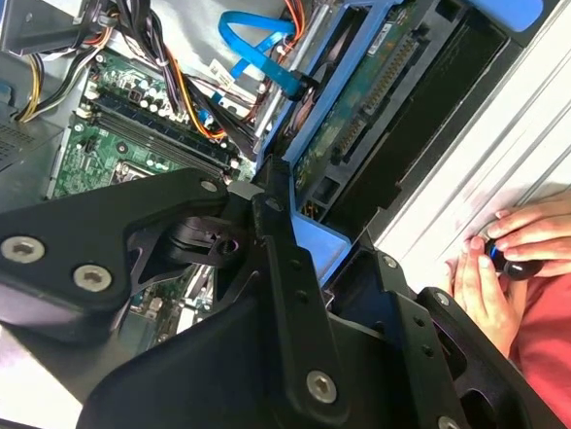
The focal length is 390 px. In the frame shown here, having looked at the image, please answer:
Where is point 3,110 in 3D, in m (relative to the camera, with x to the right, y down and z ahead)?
(-0.271, -0.100, 0.364)

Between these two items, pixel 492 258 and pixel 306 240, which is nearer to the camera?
pixel 306 240

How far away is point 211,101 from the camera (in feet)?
1.066

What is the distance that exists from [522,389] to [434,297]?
0.110 ft

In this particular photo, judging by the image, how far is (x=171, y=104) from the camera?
0.330 m

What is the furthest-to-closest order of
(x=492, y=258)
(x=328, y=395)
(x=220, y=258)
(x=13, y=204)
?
(x=492, y=258) > (x=13, y=204) > (x=220, y=258) > (x=328, y=395)

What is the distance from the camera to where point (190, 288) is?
1.287 ft

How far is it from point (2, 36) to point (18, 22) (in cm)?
1.5

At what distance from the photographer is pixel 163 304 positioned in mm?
467

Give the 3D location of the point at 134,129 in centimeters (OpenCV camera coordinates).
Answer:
(-14.8, -8.3, 37.4)

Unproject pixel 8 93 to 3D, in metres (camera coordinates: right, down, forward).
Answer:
(-0.268, -0.116, 0.367)

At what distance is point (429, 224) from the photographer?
47.1 cm

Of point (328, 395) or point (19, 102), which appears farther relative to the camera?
point (19, 102)

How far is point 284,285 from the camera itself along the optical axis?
0.279 ft

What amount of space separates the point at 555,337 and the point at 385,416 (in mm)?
677

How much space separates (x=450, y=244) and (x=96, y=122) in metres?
0.428

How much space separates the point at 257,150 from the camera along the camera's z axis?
279 mm

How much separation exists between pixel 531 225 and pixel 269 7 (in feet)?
1.171

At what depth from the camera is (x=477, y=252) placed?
0.460 meters

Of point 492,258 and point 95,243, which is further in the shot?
point 492,258

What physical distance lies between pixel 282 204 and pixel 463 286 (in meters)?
0.427

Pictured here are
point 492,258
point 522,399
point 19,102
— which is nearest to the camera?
point 522,399

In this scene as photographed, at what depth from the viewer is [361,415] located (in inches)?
2.87
